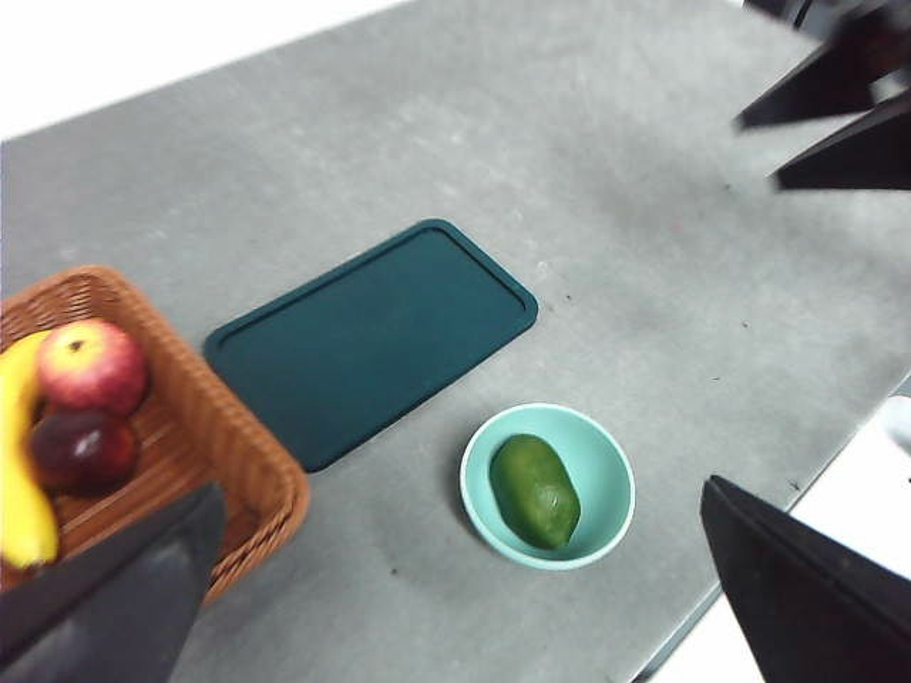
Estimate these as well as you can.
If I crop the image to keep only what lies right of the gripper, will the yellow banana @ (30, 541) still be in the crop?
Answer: No
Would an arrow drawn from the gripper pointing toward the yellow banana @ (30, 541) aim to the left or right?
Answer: Left
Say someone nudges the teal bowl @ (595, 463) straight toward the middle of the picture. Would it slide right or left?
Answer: Left
